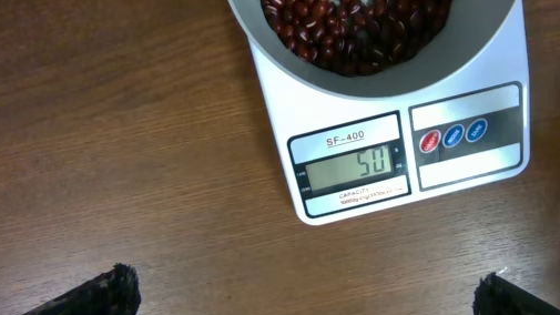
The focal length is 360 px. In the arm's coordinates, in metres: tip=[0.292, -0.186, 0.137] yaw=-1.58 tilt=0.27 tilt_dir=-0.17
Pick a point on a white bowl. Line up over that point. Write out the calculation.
White bowl: pixel (490, 20)
Where the gripper would land: (303, 179)
Offset right in the picture ≈ 0.078 m
Offset up in the picture ≈ 0.083 m
Picture right, in the arm's axes = (cos(yaw), sin(yaw)) = (cos(-1.58), sin(-1.58)) = (-0.009, -1.000)
Picture up, in the arm's axes = (-sin(yaw), cos(yaw)) = (1.000, -0.009)
Move = offset right · picture right + offset up · picture up = 0.078 · (-0.009, -1.000) + 0.083 · (1.000, -0.009) = (0.082, -0.079) m
Target = tip + move = (0.292, -0.186) + (0.082, -0.079) = (0.374, -0.265) m
Length of the move = √(0.082² + (-0.079)²) = 0.114 m
Lined up before the move (within 0.02 m)? 0.114 ≥ 0.02, so no
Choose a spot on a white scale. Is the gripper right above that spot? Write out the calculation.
White scale: pixel (468, 164)
Where the gripper would land: (303, 179)
Offset right in the picture ≈ 0.104 m
Offset up in the picture ≈ 0.009 m
Picture right, in the arm's axes = (cos(yaw), sin(yaw)) = (cos(-1.58), sin(-1.58)) = (-0.009, -1.000)
Picture up, in the arm's axes = (-sin(yaw), cos(yaw)) = (1.000, -0.009)
Move = offset right · picture right + offset up · picture up = 0.104 · (-0.009, -1.000) + 0.009 · (1.000, -0.009) = (0.008, -0.104) m
Target = tip + move = (0.292, -0.186) + (0.008, -0.104) = (0.300, -0.290) m
Length of the move = √(0.008² + (-0.104)²) = 0.104 m
Lined up (within 0.02 m)? 0.104 ≥ 0.02, so no
